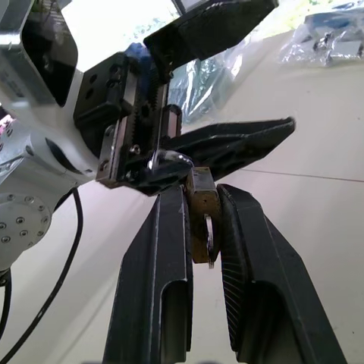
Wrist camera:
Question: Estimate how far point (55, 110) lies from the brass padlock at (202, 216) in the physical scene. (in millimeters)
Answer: 83 millimeters.

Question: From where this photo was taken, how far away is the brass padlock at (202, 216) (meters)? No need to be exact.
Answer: 0.09 meters.

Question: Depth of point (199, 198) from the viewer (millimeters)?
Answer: 89 millimeters.

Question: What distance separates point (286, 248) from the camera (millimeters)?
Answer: 68 millimeters.

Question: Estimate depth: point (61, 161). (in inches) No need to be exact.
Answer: 7 inches.

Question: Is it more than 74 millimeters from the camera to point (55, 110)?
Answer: Yes.

